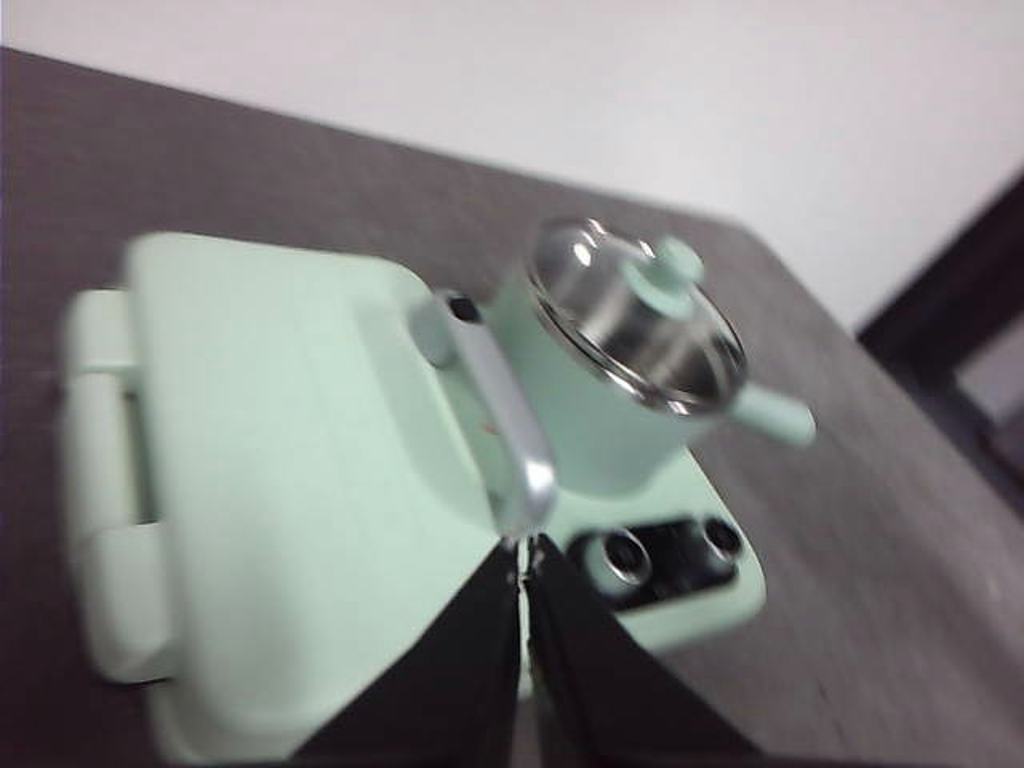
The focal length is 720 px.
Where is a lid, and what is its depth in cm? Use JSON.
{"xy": [624, 303], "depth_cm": 41.1}
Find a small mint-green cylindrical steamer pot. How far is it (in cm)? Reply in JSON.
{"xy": [596, 376], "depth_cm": 37.1}
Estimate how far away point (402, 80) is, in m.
0.705
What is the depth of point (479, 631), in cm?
8.9
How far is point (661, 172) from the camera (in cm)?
95.5
